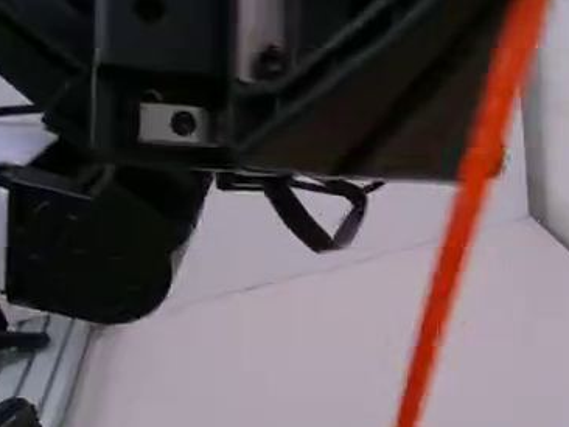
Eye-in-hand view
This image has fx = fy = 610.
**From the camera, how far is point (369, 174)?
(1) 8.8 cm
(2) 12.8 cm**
2

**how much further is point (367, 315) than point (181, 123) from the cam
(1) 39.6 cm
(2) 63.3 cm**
2

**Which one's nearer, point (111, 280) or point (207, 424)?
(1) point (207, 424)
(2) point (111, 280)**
2

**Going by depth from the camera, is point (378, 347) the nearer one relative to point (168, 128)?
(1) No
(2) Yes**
1

